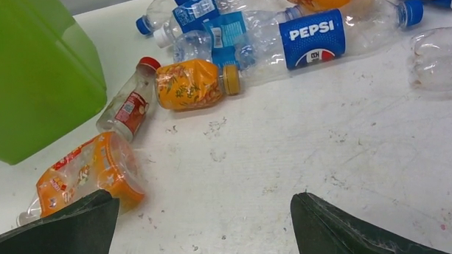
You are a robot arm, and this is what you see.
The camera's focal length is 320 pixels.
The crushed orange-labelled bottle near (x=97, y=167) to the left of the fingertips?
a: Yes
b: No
a
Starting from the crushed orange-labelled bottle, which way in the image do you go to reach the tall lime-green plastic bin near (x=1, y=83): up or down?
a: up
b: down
a
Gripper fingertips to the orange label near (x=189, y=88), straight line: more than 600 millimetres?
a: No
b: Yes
a
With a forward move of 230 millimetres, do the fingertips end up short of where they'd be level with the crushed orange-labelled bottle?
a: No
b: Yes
a
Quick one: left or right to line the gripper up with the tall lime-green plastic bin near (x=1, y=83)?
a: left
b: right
a
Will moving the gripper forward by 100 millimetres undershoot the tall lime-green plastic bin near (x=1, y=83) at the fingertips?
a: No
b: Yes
b
